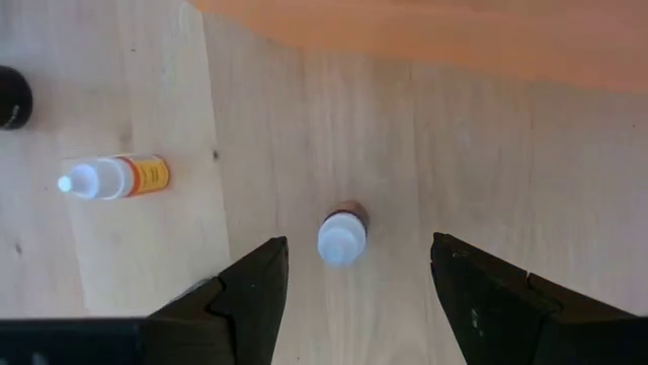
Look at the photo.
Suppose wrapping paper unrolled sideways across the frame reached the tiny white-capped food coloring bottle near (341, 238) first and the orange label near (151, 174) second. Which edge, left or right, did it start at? right
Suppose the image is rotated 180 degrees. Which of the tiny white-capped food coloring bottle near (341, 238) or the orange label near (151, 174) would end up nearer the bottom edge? the orange label
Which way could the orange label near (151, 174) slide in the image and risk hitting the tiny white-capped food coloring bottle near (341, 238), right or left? right
